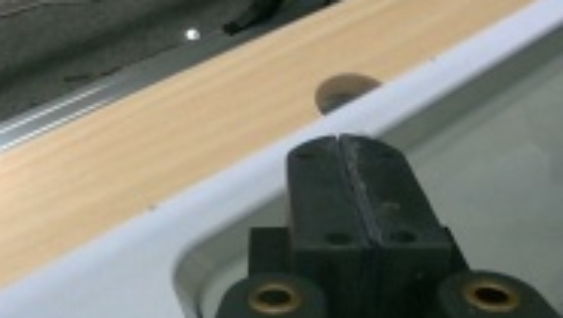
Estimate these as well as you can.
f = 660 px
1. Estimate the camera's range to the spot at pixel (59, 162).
0.377 meters
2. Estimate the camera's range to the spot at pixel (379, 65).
0.437 meters
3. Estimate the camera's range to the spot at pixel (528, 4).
0.486 meters
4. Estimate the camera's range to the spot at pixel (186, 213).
0.327 meters
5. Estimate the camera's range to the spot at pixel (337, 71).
0.432 meters
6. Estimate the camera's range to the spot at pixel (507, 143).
0.196 meters
